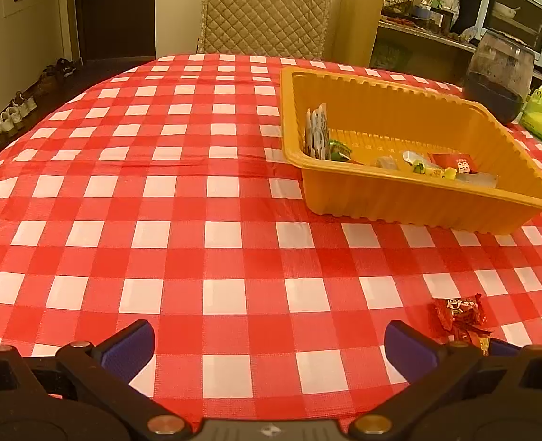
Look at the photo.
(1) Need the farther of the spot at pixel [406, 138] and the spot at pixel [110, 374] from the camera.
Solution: the spot at pixel [406, 138]
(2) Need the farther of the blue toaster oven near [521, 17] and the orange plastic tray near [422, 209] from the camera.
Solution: the blue toaster oven
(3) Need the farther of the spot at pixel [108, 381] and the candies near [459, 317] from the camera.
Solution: the candies near [459, 317]
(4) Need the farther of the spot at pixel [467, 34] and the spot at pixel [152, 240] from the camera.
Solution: the spot at pixel [467, 34]
